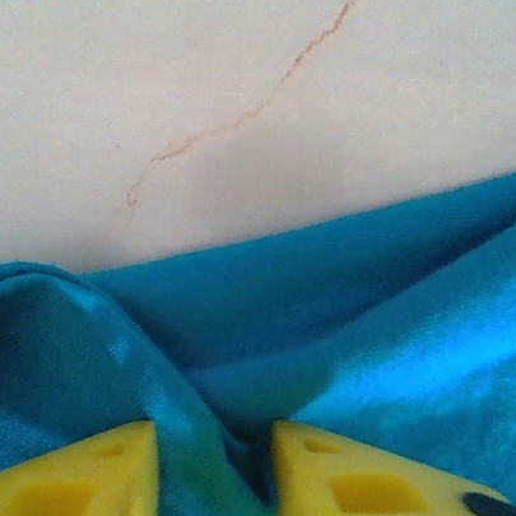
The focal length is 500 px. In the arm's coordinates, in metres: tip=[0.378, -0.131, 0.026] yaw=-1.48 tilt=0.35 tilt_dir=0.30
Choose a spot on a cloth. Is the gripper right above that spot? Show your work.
Cloth: pixel (435, 330)
Spot straight below the gripper: (212, 446)
Gap right in the picture ≈ 0.037 m
Gap up in the picture ≈ 0.024 m
Picture right, in the arm's axes = (cos(yaw), sin(yaw)) = (cos(-1.48), sin(-1.48)) = (0.091, -0.996)
Picture up, in the arm's axes = (-sin(yaw), cos(yaw)) = (0.996, 0.091)
Move = gap right · picture right + gap up · picture up = 0.037 · (0.091, -0.996) + 0.024 · (0.996, 0.091) = (0.027, -0.035) m
Goal = tip + move = (0.378, -0.131) + (0.027, -0.035) = (0.405, -0.166) m
Distance to move = √(0.027² + (-0.035)²) = 0.044 m
Lined up (within 0.02 m)? 0.044 ≥ 0.02, so no
